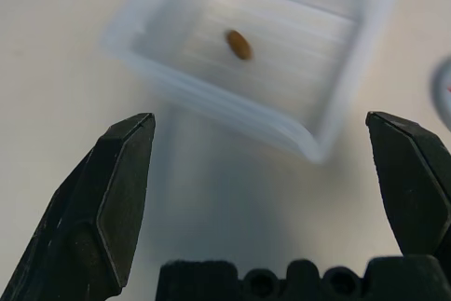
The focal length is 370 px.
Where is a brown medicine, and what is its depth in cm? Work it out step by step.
Pixel: (239, 46)
Endpoints: (229, 30), (248, 59)
Span in the image = √((248 - 229)² + (59 - 30)²) = 35 px
Real span ≈ 1.5 cm
Depth = focal length · real span / span in the image = 370 · 1.5 / 35 = 15.9 cm
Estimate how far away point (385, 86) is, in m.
0.148
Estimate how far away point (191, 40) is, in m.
0.175
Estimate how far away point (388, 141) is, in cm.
10.3
